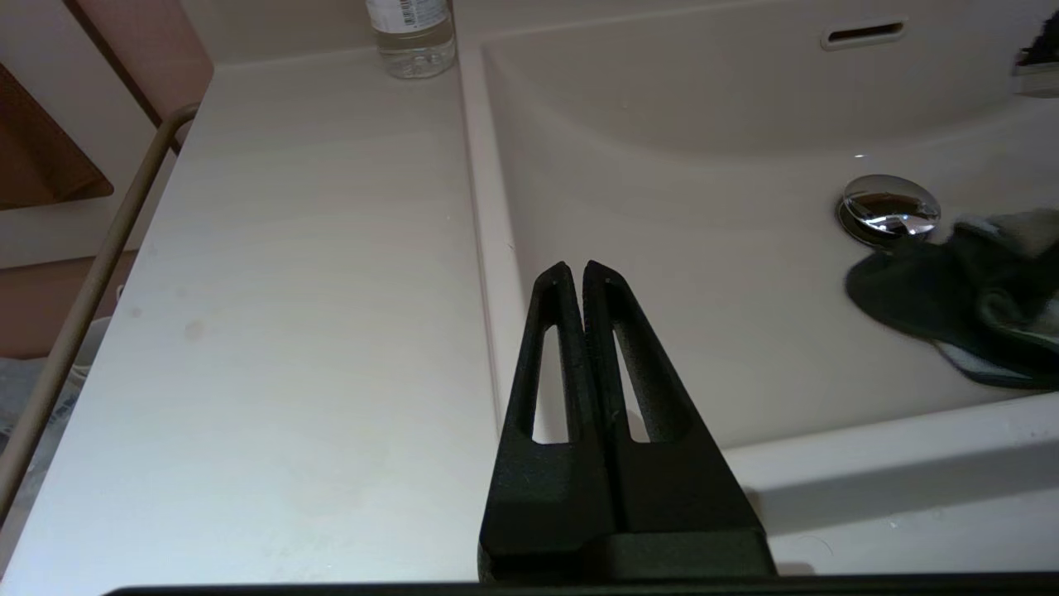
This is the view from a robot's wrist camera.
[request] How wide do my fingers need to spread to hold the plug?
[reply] It measures about 7.4 centimeters.
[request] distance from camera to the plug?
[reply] I'd estimate 40.6 centimeters.
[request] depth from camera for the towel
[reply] The depth is 34.0 centimeters.
